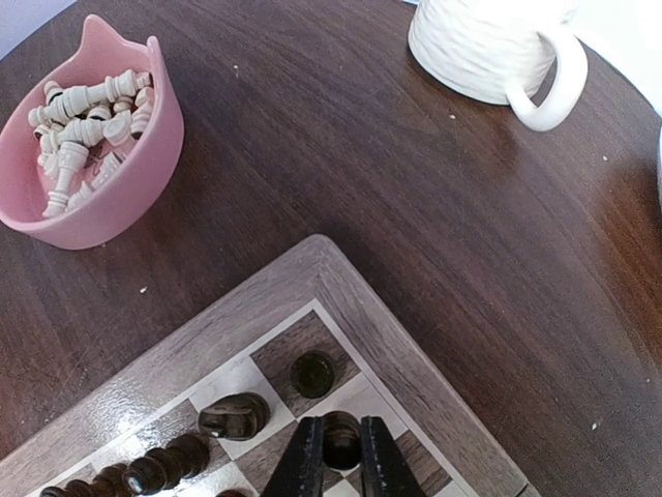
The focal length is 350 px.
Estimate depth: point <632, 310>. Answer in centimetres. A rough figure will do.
16 centimetres.
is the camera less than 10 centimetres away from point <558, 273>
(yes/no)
No.
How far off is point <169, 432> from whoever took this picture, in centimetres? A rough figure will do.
11 centimetres.
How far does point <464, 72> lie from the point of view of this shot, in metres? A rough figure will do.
0.19 metres.
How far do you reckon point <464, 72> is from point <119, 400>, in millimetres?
247 millimetres.
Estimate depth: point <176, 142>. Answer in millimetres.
175 millimetres.
